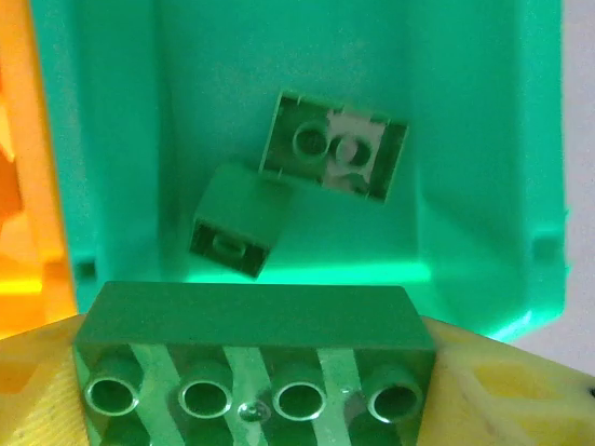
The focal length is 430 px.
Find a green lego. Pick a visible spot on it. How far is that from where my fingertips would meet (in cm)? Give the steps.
Where the fingertips would meet: at (253, 338), depth ~ 9.4 cm
Green lego: at (202, 364), depth ~ 7.2 cm
Forward = object depth - fingertip depth = 7.2 - 9.4 = -2.2 cm
Right of the fingertips ~ -0.9 cm
Down from the fingertips ~ -0.3 cm
Straight-line distance = sqrt(forward**2 + right**2 + down**2) = sqrt((-2.2)**2 + (-0.9)**2 + (-0.3)**2) = 2.4 cm
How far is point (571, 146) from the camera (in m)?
0.165
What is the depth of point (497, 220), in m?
0.108
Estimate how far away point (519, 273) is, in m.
0.100
